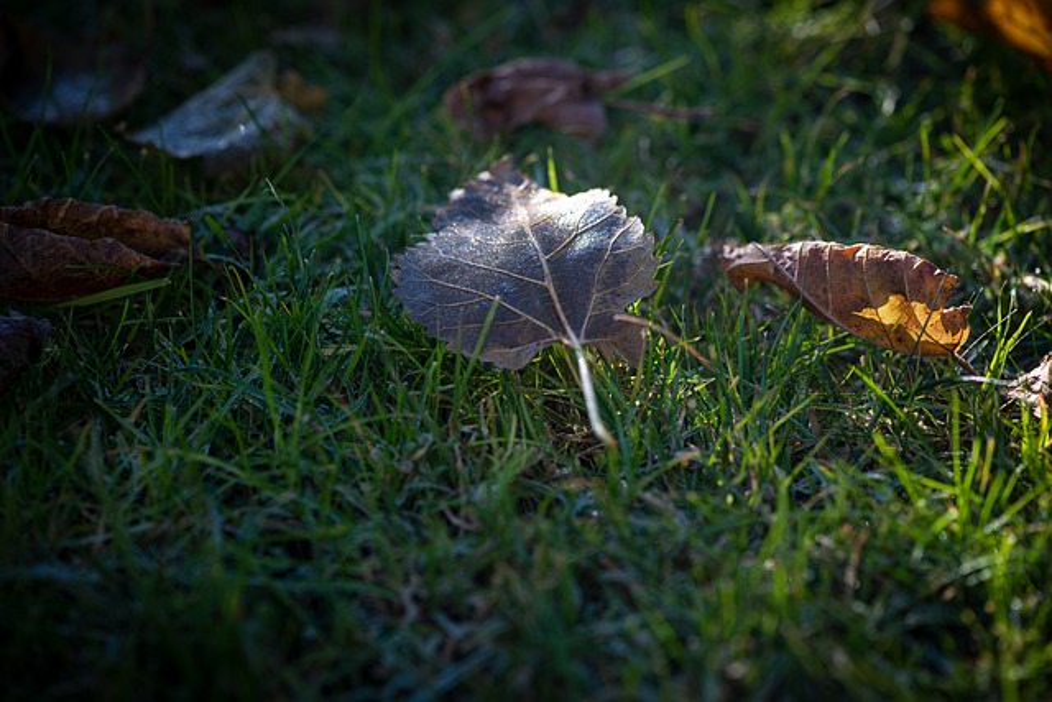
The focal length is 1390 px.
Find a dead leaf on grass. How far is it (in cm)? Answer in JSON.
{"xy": [528, 275], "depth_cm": 33.4}
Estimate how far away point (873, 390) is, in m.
0.328
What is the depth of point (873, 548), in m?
0.290
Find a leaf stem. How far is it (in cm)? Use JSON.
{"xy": [592, 400], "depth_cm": 29.5}
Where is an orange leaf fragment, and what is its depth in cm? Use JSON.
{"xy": [860, 291], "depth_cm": 33.8}
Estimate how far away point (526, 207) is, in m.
0.357
